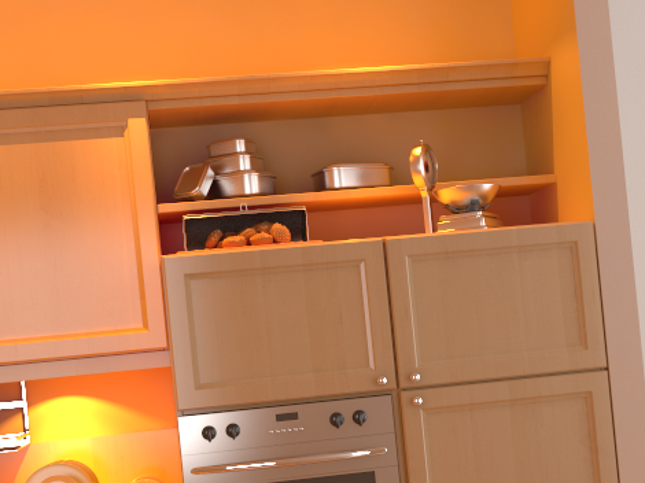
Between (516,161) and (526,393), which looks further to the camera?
(516,161)

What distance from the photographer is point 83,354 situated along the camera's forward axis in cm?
345

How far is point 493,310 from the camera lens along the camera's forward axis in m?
3.34

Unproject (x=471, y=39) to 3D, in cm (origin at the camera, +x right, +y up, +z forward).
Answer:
(49, 66, 402)

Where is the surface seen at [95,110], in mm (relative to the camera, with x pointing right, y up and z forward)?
(-643, 368, 3525)

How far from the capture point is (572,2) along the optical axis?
136 inches

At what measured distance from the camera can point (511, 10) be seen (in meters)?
4.04

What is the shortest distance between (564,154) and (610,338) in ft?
1.93

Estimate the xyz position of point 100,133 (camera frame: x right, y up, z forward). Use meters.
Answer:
(-0.63, 0.30, 3.53)

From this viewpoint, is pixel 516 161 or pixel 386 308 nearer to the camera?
pixel 386 308

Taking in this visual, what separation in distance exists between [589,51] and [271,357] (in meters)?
1.23

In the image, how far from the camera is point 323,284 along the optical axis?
3291 mm

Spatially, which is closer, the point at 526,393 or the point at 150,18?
the point at 526,393

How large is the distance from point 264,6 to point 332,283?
110cm

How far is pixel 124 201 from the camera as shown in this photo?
3.52m

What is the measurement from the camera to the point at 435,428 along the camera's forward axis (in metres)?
3.29

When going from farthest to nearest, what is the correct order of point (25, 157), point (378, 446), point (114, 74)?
point (114, 74), point (25, 157), point (378, 446)

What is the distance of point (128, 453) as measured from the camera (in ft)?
12.3

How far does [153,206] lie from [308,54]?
792 millimetres

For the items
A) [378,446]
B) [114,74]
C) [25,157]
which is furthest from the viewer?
[114,74]

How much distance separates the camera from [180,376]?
126 inches

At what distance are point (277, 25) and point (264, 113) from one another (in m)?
0.34

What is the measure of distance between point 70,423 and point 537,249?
1.52 m
